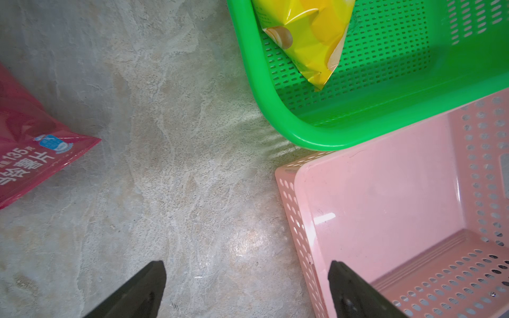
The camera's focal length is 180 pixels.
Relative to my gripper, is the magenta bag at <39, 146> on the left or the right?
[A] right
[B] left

[B] left

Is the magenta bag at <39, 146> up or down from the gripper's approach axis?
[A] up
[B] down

[A] up

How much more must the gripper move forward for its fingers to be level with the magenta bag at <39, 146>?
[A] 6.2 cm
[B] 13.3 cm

[A] 6.2 cm

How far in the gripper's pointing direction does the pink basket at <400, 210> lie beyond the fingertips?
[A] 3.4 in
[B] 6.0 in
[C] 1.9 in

[B] 6.0 in

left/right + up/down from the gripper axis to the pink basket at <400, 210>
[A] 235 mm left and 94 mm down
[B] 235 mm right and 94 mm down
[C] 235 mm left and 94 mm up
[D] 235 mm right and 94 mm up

[B] 235 mm right and 94 mm down

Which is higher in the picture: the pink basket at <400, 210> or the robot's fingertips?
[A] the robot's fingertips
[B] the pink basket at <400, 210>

[B] the pink basket at <400, 210>

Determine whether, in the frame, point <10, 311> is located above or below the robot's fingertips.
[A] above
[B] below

[B] below

